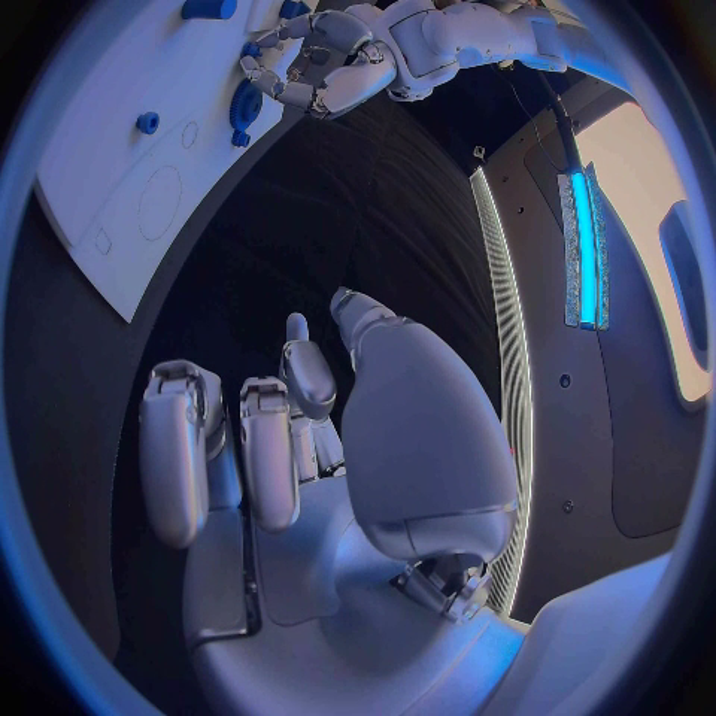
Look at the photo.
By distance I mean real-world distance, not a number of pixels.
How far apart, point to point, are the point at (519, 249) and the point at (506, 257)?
0.19 metres
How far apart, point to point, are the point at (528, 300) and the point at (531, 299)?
0.04 metres
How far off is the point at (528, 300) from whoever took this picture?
1.48 metres
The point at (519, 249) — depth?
1.61 metres
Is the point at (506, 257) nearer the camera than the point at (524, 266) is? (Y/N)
N
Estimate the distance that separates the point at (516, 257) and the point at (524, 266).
0.15 metres
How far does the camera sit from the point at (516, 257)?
1.65 metres
